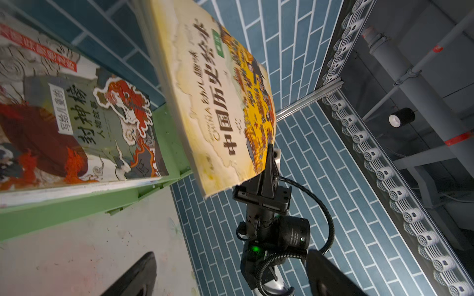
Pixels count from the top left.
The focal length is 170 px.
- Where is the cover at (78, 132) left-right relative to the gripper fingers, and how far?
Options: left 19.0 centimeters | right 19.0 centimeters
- left 19.0 centimeters
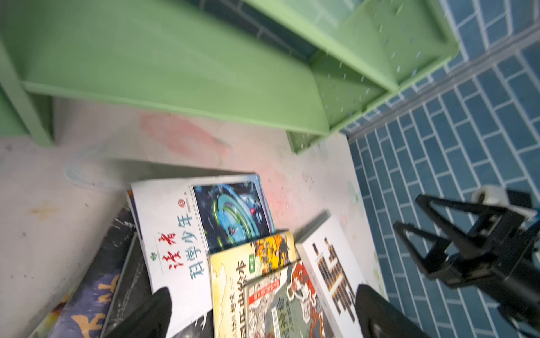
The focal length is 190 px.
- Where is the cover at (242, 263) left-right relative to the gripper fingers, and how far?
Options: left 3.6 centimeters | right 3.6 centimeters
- left 3.6 centimeters
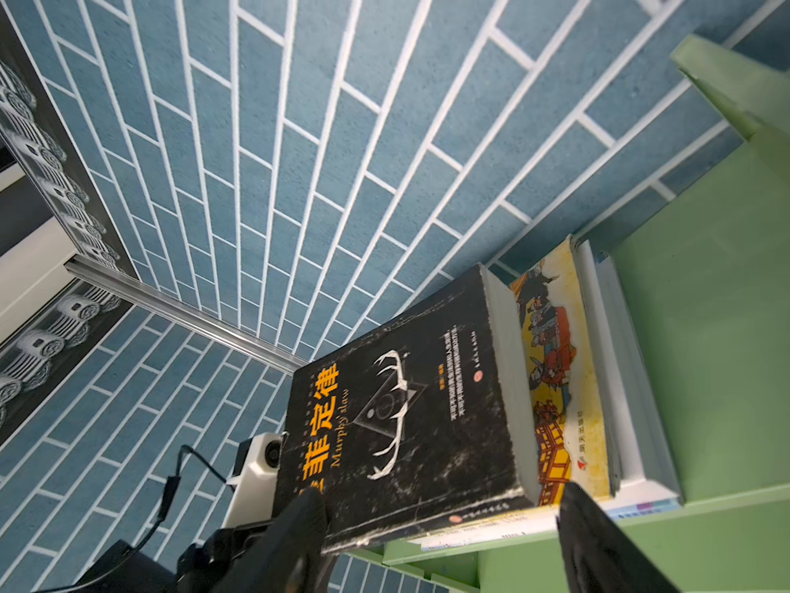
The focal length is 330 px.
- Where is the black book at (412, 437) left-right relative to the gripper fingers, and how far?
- left 1.4 centimeters
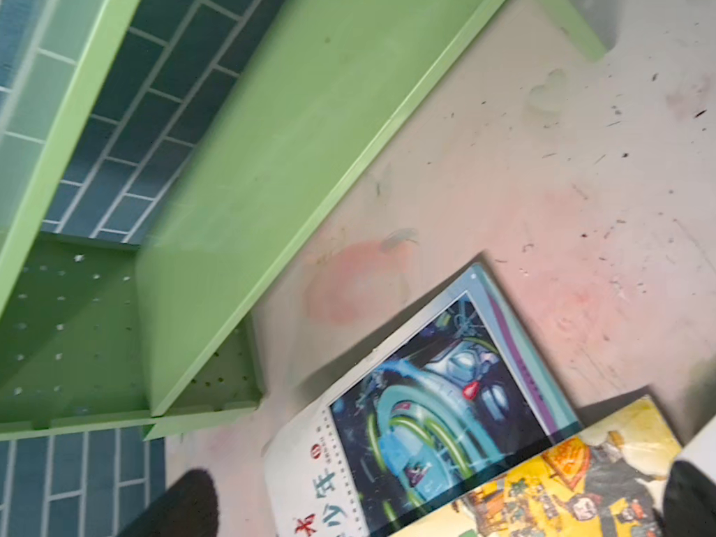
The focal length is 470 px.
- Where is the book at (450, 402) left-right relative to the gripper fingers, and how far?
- right 1.6 centimeters
